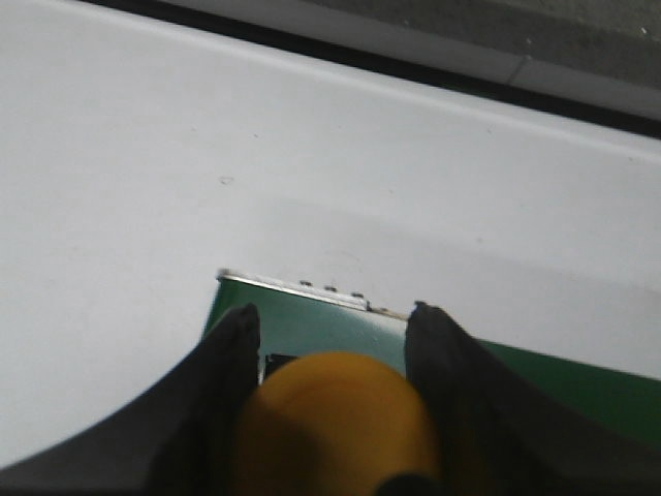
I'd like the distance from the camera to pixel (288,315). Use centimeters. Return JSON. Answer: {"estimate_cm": 25.2}
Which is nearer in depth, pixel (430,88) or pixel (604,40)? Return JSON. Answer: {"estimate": "pixel (604,40)"}
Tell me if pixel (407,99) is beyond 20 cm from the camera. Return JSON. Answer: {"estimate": true}
